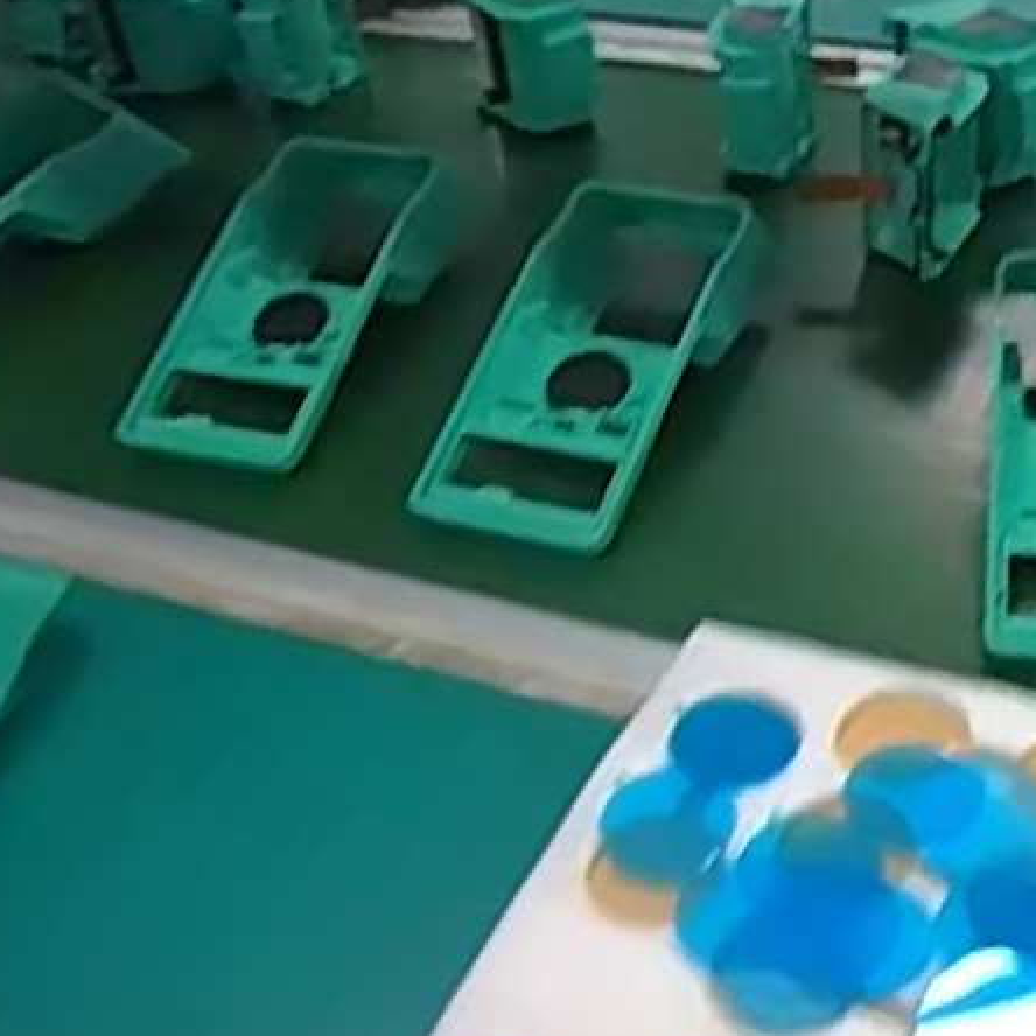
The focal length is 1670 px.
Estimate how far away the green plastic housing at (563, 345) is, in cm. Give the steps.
Opposite edges: (689, 193), (496, 538)
Actual size ≈ 15.7 cm
Size in the image = √((689 - 496)² + (538 - 193)²) = 395 px
Depth = focal length · actual size / size in the image = 1670 · 15.7 / 395 = 66.4 cm
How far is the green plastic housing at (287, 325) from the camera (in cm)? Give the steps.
Opposite edges: (410, 149), (182, 459)
Actual size ≈ 16.2 cm
Size in the image = √((410 - 182)² + (459 - 149)²) = 385 px
Depth = focal length · actual size / size in the image = 1670 · 16.2 / 385 = 70.3 cm
